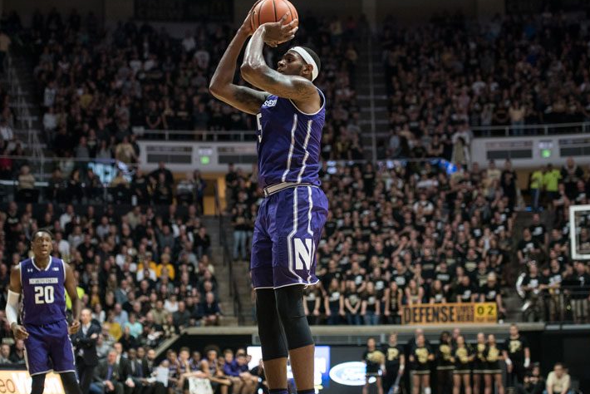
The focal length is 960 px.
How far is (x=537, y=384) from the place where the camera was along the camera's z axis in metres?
21.3

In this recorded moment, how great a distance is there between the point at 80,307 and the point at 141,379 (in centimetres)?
984

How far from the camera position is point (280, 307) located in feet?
20.4

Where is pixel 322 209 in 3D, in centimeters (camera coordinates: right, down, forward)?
(19, 9, 647)

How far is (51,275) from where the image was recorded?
1044cm

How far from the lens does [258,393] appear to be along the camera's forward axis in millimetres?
22079

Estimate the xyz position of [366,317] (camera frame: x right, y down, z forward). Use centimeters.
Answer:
(174, 293, 2331)

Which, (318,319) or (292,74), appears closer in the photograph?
(292,74)

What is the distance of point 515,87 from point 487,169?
14.3 feet

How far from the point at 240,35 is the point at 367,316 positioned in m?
17.3

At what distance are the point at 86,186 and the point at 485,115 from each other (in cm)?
1382

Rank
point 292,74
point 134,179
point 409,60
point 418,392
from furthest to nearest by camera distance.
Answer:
point 409,60
point 134,179
point 418,392
point 292,74

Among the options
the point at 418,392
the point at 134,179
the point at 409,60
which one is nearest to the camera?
the point at 418,392

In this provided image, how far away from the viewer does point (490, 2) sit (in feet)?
120

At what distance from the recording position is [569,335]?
73.3ft

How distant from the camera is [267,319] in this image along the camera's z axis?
21.2ft

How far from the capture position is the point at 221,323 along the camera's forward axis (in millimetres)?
24252

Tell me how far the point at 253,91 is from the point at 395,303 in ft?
56.5

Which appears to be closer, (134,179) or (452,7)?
(134,179)

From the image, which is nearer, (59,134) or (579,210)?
(579,210)

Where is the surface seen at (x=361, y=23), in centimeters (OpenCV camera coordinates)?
(256, -664, 3683)

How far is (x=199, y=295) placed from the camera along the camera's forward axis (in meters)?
23.8

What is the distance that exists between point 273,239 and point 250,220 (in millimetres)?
20483
